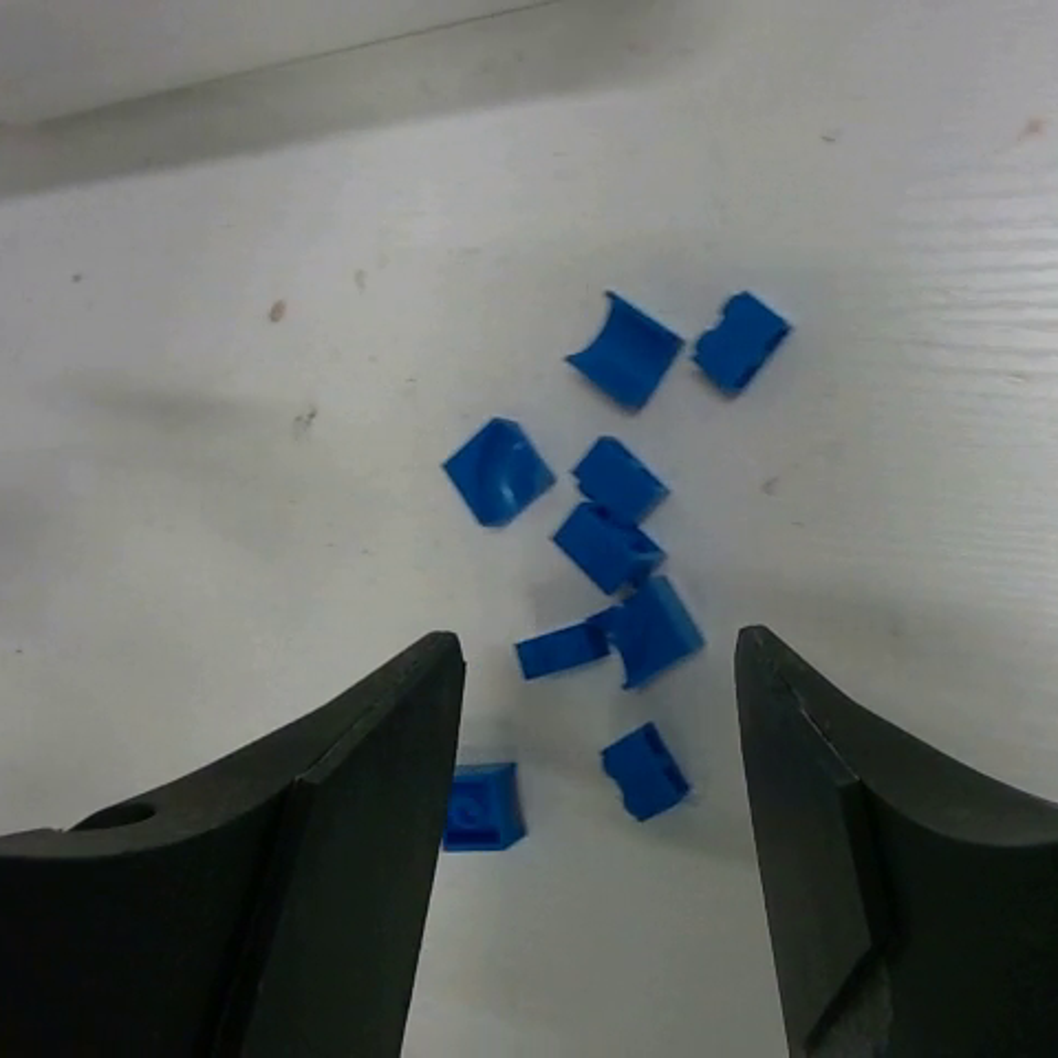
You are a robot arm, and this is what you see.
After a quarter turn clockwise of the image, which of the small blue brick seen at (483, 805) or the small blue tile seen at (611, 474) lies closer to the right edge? the small blue tile
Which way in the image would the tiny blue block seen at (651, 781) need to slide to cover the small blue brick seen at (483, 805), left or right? left
